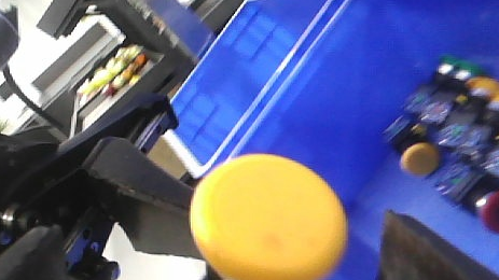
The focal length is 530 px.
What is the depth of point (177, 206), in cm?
19.0
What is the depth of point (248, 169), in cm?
13.8
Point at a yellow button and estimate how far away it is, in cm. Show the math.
Position in the image: (268, 223)
Opposite edges: (193, 197), (344, 248)
Span in the image = √((344 − 193)² + (248 − 197)²) = 159 px
Actual span ≈ 3.8 cm
Depth = focal length × actual span / span in the image = 530 × 3.8 / 159 = 12.7 cm
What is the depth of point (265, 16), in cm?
103.2
